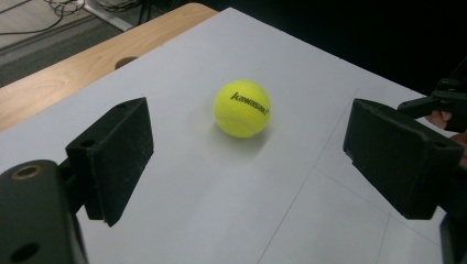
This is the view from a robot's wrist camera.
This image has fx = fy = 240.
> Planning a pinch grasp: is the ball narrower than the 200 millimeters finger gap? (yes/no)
Yes
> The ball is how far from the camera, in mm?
250 millimeters
